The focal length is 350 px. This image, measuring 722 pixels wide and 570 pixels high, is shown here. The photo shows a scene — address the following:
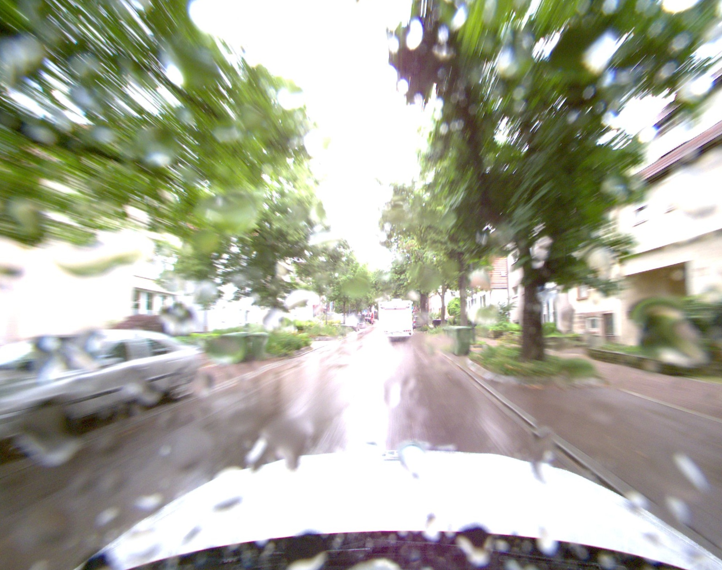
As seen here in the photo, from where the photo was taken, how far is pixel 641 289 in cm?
1440

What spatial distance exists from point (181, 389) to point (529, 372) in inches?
284

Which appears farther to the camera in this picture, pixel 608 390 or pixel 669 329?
pixel 669 329

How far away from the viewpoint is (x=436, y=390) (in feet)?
22.9

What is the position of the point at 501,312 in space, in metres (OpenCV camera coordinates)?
(10.60, 2.07, 25.40)

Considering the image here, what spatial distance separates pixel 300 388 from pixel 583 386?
5912 mm

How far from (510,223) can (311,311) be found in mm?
49468

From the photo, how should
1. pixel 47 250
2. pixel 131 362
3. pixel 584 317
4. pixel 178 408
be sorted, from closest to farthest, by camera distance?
pixel 131 362 → pixel 178 408 → pixel 47 250 → pixel 584 317

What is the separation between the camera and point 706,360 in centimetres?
726

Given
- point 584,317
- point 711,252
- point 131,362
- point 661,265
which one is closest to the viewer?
point 131,362

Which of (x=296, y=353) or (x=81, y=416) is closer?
(x=81, y=416)

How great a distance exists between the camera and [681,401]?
519 cm

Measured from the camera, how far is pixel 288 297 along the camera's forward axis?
17760 millimetres

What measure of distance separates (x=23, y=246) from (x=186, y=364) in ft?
12.1

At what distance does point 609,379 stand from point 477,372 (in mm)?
2875

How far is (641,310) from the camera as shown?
14.2 meters

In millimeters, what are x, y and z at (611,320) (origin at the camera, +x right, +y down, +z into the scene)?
(11976, 1689, 15753)

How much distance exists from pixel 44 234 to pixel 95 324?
11013 millimetres

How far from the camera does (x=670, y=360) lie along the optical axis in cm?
766

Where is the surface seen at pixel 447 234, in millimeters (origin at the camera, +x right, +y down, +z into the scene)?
(2706, -1521, 10834)

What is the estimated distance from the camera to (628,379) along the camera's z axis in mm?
7008

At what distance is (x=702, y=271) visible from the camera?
35.8 feet

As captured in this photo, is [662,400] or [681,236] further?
[681,236]
